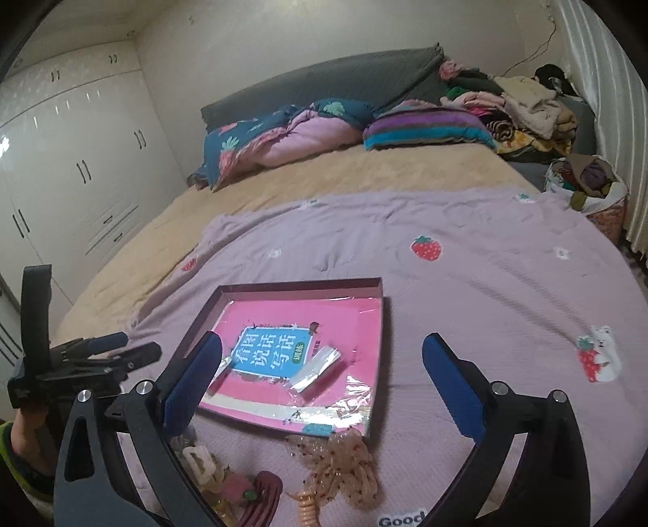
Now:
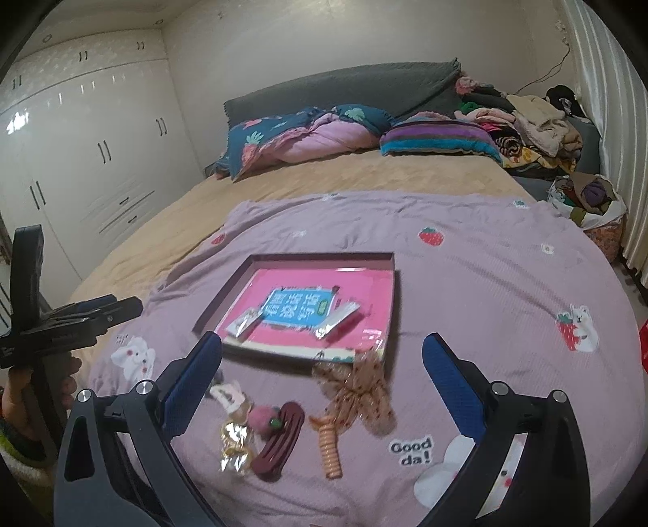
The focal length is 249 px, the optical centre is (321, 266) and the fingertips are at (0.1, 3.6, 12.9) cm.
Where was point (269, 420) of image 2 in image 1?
[243, 493]
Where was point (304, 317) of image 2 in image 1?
[278, 365]
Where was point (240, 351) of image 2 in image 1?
[209, 411]
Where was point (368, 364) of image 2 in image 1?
[347, 446]
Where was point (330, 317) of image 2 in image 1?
[307, 366]
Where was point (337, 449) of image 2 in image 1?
[319, 522]
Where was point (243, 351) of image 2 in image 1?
[212, 412]
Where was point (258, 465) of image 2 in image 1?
out of view
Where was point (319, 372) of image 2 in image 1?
[292, 443]
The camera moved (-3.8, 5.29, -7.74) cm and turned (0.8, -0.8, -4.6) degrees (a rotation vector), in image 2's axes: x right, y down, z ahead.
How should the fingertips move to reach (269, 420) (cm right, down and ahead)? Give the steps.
In image 1: (243, 493)
Lens distortion: too large to triangulate
Depth by eye ≈ 24.1 cm
Right of the camera ≈ -6.0 cm
Down from the camera ≈ 17.7 cm
From the fingertips = (right, down, depth) − fingertips = (-6.0, 17.7, 24.1) − (0.1, 3.6, 12.9) = (-6.1, 14.1, 11.2) cm
If I closed now, would that point be between the fingertips? no
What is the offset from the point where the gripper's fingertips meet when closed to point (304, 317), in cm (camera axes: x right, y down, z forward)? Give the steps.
In image 1: (278, 365)
Lens distortion: too large to triangulate
Depth by eye ≈ 39.3 cm
Right of the camera = (x − centre x) × depth ÷ focal length = (304 − 321) × 39.3 ÷ 249 = -2.7 cm
Down from the camera = (y − centre y) × depth ÷ focal length = (317 − 266) × 39.3 ÷ 249 = 8.0 cm
From the fingertips = (right, down, depth) − fingertips = (-2.7, 8.0, 39.3) − (0.1, 3.6, 12.9) = (-2.8, 4.4, 26.4) cm
If I closed now, would that point be between the fingertips? no
